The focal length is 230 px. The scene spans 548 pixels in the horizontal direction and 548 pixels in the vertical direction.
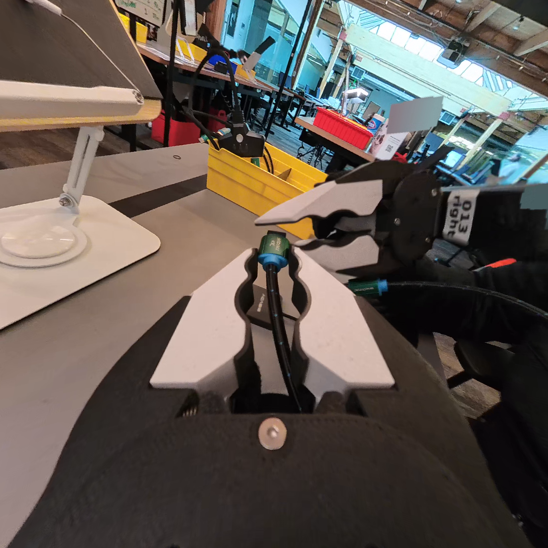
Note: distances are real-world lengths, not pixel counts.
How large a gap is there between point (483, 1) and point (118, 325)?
733.1cm

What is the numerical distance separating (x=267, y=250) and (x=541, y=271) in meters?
0.41

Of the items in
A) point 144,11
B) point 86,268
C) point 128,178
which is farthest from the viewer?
point 144,11

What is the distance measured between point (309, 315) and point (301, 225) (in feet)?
1.44

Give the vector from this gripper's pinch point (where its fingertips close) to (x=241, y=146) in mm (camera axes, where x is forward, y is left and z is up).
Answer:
(328, 69, 250)

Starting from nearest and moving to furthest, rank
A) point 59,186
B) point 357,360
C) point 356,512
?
point 356,512
point 357,360
point 59,186

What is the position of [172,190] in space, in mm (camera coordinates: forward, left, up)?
(478, 210, 173)

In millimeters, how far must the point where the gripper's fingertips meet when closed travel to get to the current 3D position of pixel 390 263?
113

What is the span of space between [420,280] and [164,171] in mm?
564

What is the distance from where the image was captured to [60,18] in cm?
20.7

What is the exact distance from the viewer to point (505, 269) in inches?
14.33

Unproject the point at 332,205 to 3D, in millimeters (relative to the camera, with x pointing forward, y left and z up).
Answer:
(168, -43, 50)

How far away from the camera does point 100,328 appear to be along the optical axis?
9.35 inches

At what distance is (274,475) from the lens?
0.04 m

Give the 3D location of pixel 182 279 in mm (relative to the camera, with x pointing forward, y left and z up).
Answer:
(321, 128, -8)

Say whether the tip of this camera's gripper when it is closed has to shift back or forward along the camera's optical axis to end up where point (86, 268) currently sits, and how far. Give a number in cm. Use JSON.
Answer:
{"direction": "forward", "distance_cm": 12.3}

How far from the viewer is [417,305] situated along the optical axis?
15.37 inches

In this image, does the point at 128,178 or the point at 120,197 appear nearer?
the point at 120,197

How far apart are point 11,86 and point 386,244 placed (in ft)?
0.95

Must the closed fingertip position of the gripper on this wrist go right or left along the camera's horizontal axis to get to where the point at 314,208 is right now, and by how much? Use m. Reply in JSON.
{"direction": "right", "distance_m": 0.028}

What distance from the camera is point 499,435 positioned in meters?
0.29

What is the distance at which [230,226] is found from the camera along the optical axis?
0.46 m

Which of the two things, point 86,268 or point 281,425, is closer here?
point 281,425

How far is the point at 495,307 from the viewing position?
0.36m

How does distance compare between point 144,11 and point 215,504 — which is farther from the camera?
point 144,11

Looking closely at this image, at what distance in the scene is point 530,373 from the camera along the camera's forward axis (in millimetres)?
270

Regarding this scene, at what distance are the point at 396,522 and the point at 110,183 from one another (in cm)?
53.6
